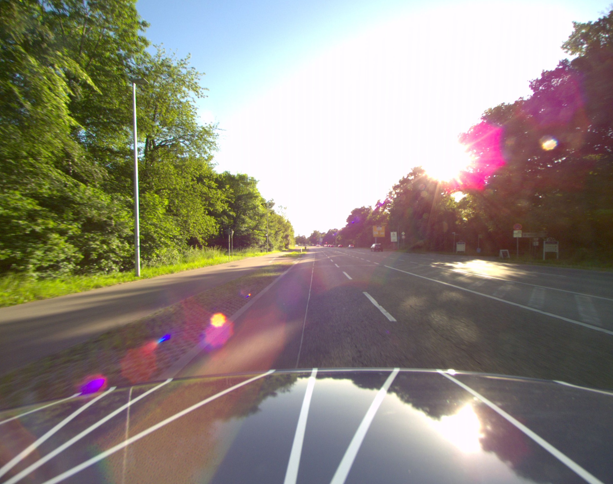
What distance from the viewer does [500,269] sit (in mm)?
14356

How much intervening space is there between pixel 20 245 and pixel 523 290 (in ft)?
53.3

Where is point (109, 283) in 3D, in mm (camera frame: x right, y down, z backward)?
(-7608, 1637, -9683)

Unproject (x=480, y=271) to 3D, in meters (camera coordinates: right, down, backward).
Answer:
(10.24, 1.70, -13.68)

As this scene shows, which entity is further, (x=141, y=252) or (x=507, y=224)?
(x=507, y=224)

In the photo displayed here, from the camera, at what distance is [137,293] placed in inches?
343

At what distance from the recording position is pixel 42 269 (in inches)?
315

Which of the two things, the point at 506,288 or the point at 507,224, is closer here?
the point at 506,288

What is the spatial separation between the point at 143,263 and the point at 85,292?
15.6ft

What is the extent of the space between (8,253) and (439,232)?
142 feet

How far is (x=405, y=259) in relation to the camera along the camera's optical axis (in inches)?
948

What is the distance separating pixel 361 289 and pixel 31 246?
10943 mm

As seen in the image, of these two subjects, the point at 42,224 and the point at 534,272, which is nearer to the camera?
the point at 42,224

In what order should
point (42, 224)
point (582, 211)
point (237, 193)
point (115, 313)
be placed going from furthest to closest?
point (237, 193) > point (582, 211) > point (42, 224) > point (115, 313)

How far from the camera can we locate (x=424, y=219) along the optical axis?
4381 centimetres

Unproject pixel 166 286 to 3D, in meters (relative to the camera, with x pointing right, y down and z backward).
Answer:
(-5.62, 1.81, -9.95)

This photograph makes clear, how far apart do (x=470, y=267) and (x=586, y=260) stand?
9.86 meters

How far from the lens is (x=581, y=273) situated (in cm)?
1189

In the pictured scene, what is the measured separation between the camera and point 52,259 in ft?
27.9

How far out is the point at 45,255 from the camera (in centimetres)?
816

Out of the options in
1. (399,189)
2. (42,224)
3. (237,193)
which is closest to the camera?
(42,224)

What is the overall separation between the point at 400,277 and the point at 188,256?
1411 cm

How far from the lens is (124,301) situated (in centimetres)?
747
